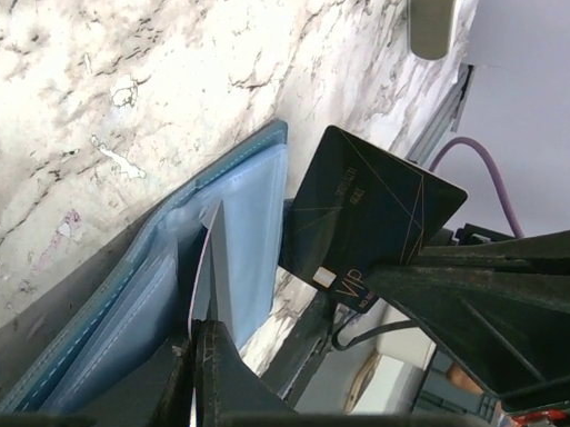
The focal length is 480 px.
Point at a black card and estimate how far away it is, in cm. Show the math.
Location: (371, 206)
Edge pixels: (297, 193), (417, 253)
Apparent size = sqrt((417 - 297)^2 + (253 - 193)^2) = 134 px
True size: about 5.3 cm
Depth = focal length * true size / apparent size = 480 * 5.3 / 134 = 19.0 cm
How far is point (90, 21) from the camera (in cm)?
9.7
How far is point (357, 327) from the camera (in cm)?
49.2
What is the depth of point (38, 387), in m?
0.112
